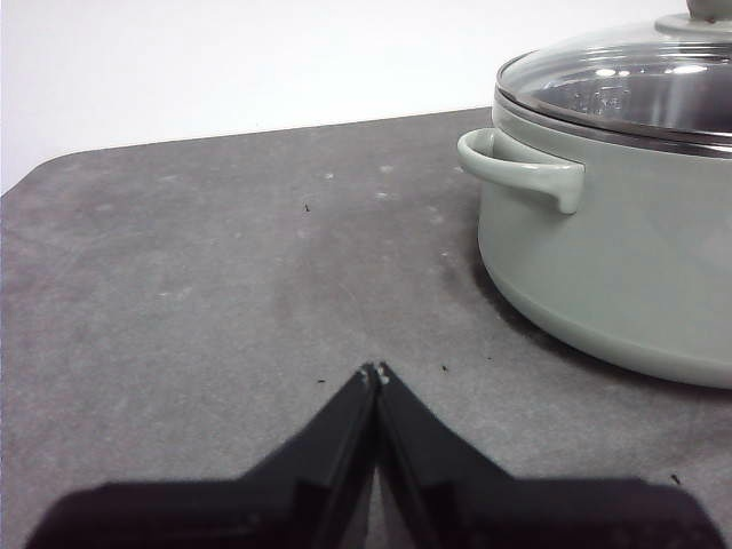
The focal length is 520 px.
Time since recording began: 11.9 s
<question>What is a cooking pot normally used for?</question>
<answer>Cooking food such as soups and stews</answer>
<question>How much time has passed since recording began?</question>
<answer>11.9 seconds have passed since recording began.</answer>
<question>What's the 3D distance the steamer near x=618, y=262 to the point at x=687, y=348? I need it in cm.</question>
<answer>5.2 cm</answer>
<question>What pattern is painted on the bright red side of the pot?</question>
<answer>The side of the pot isn't red or patterned; it is a plain pale grey-green.</answer>
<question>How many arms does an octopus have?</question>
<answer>An octopus has eight arms.</answer>
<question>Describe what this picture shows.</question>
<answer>A dark gripper reaches over a speckled grey surface, with a large lidded pot off to the right and a pale background behind.</answer>
